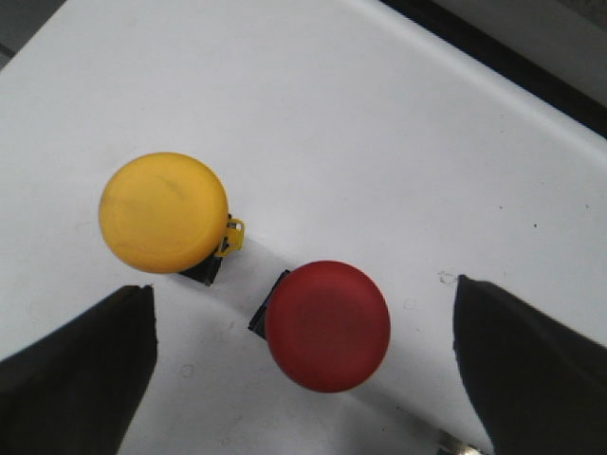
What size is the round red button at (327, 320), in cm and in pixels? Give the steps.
Actual span ≈ 3.8 cm
Edge pixels: (327, 261), (327, 391)
Span in pixels = 391 − 261 = 130 px
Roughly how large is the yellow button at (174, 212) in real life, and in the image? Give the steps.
Actual span ≈ 3.8 cm
Edge pixels: (99, 212), (228, 212)
Span in pixels = 228 − 99 = 129 px
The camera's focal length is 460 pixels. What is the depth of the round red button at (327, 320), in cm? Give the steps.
Distance = focal length × actual span ÷ span in pixels = 460 × 3.8 ÷ 130 = 13.4 cm
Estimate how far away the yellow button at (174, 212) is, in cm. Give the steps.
Distance = focal length × actual span ÷ span in pixels = 460 × 3.8 ÷ 129 = 13.6 cm
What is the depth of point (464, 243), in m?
0.233
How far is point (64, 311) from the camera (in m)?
0.199
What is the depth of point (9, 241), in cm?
20.2
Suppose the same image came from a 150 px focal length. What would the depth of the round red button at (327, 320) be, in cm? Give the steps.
Distance = focal length × actual span ÷ span in pixels = 150 × 3.8 ÷ 130 = 4.4 cm
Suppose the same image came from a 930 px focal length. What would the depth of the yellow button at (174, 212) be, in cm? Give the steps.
Distance = focal length × actual span ÷ span in pixels = 930 × 3.8 ÷ 129 = 27.4 cm
